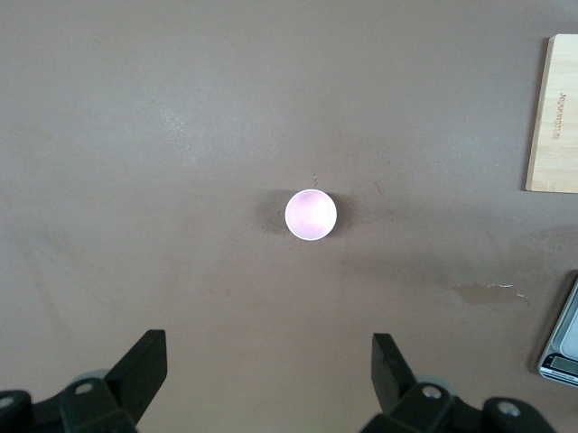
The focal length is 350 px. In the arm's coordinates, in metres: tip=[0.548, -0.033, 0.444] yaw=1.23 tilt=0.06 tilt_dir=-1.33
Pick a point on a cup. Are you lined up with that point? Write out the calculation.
Cup: pixel (310, 215)
Going straight down, the gripper lands at: (297, 229)
Error right in the picture: about 0.020 m
Error up in the picture: about 0.020 m
Picture right, in the arm's axes = (cos(yaw), sin(yaw)) = (cos(1.23), sin(1.23)) = (0.334, 0.942)
Picture up, in the arm's axes = (-sin(yaw), cos(yaw)) = (-0.942, 0.334)
Move = error right * picture right + error up * picture up = 0.020 * (0.334, 0.942) + 0.020 * (-0.942, 0.334) = (-0.012, 0.026) m
Target = tip + move = (0.548, -0.033) + (-0.012, 0.026) = (0.536, -0.007) m
Length of the move = sqrt((-0.012)^2 + 0.026^2) = 0.029 m
Lined up (within 0.02 m)? 0.029 >= 0.02, so no
